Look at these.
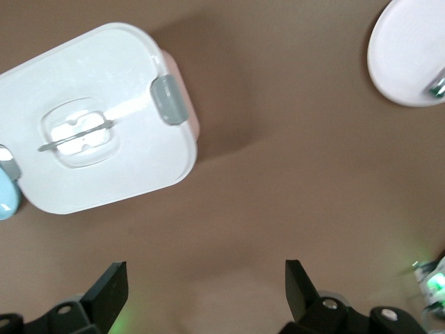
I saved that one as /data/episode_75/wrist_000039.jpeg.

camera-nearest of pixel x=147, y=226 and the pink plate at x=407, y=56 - The pink plate at x=407, y=56.
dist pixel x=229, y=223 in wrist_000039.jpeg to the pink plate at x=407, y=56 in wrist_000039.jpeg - 0.455 meters.
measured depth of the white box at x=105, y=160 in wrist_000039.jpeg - 0.430 meters.
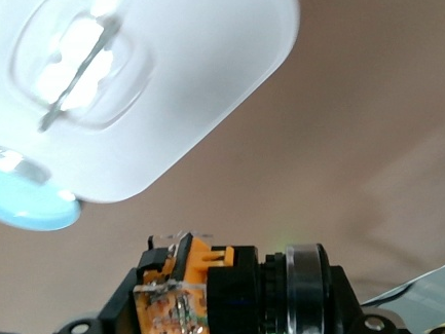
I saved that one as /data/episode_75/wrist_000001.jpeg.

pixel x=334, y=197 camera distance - 0.670 meters.
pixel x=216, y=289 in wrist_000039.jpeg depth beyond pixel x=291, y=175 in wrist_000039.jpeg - 0.148 meters.
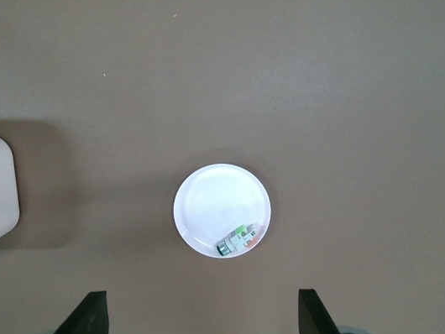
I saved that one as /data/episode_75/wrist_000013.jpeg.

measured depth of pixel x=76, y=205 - 0.641 meters.
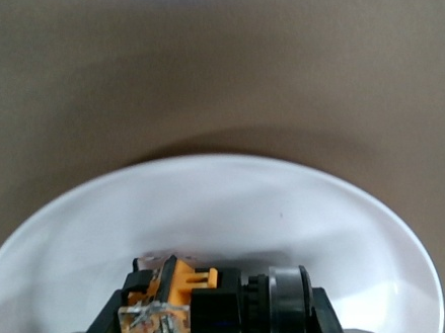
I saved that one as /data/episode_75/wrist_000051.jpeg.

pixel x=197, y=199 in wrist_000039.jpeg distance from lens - 0.601 meters.
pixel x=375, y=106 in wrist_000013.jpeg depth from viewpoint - 0.596 meters.
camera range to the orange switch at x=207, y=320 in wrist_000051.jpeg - 0.127 meters.
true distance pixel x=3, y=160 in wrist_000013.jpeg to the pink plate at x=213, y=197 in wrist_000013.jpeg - 0.391 meters.
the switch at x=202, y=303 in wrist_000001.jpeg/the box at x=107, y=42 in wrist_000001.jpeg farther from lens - The box.
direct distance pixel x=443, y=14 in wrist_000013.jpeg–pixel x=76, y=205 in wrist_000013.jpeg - 0.763 meters.
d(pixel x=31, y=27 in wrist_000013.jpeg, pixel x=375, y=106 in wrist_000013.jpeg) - 0.647 meters.
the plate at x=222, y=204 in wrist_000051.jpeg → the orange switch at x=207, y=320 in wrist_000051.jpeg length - 0.038 meters.
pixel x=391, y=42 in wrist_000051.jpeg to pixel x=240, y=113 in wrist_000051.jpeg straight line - 0.053 meters.
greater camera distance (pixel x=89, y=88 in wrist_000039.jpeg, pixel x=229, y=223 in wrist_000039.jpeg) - Pixel x=229, y=223 in wrist_000039.jpeg.
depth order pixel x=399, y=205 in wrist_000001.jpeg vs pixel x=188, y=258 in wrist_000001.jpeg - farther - Pixel x=399, y=205 in wrist_000001.jpeg.
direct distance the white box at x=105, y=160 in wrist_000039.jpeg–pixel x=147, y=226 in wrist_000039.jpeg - 0.271 meters.
